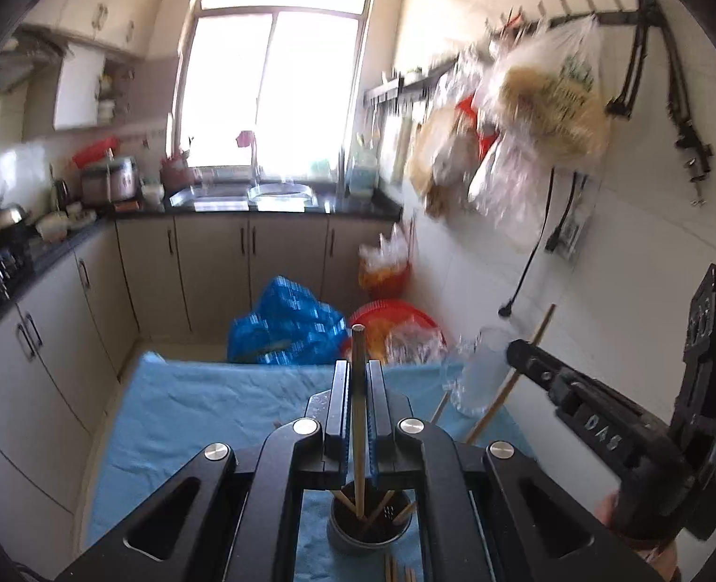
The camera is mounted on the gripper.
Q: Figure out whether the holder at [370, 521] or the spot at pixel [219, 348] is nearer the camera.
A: The holder at [370, 521].
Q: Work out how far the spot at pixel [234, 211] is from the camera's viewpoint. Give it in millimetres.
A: 1169 millimetres.
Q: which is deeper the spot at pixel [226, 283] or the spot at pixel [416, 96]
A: The spot at pixel [226, 283].
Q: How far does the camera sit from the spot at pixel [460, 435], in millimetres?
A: 425 millimetres.
